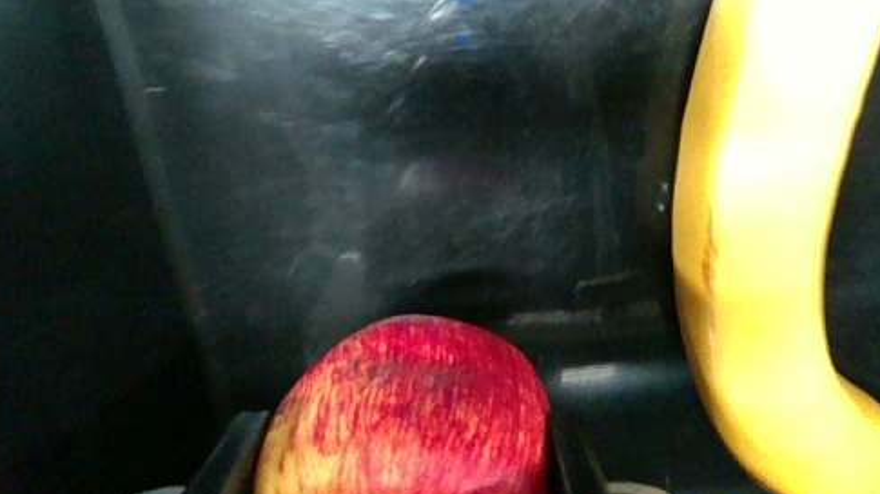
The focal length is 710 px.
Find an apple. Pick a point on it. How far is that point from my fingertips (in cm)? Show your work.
Where the fingertips would meet: pixel (409, 444), depth ≈ 16.4 cm
Apple: pixel (401, 474), depth ≈ 12.7 cm
Forward = object depth - fingertip depth = 12.7 - 16.4 = -3.7 cm
Right of the fingertips ≈ 0.1 cm
Down from the fingertips ≈ -0.9 cm
Total distance = √(forward² + right² + down²) = √((-3.7)² + 0.1² + (-0.9)²) = 3.8 cm
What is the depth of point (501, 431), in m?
0.135
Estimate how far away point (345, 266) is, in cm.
21.8
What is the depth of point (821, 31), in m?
0.160
